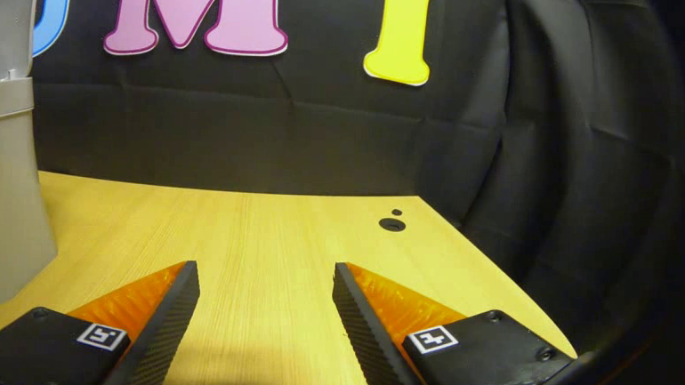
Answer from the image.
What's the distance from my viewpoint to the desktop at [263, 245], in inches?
19.1 in
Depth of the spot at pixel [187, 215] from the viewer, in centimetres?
51.1 cm
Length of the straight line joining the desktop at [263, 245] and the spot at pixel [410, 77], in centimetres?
56.5 cm
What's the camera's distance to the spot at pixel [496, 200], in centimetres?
92.8 cm
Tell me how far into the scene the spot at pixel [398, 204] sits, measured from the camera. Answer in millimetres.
800 mm
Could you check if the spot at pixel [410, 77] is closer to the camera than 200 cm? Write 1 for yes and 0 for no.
1
